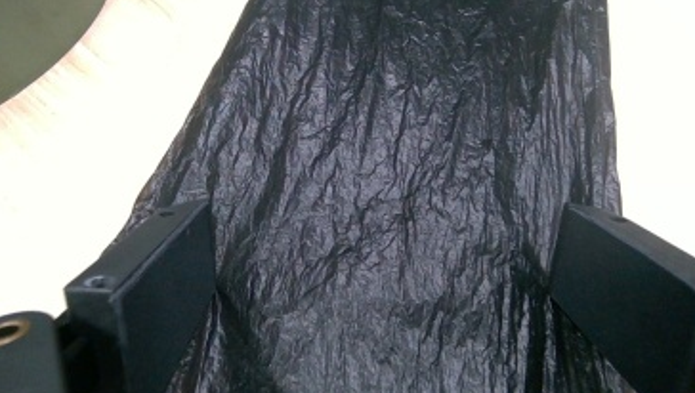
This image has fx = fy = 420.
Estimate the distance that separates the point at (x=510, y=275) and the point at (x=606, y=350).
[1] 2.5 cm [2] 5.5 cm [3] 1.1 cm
1
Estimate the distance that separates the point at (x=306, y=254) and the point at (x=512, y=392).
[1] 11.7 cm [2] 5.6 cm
2
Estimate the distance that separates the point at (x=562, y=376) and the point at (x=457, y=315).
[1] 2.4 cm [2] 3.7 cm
1
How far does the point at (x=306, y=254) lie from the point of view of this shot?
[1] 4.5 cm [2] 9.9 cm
2
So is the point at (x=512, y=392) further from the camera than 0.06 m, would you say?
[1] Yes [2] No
1
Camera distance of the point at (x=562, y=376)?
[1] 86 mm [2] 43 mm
1
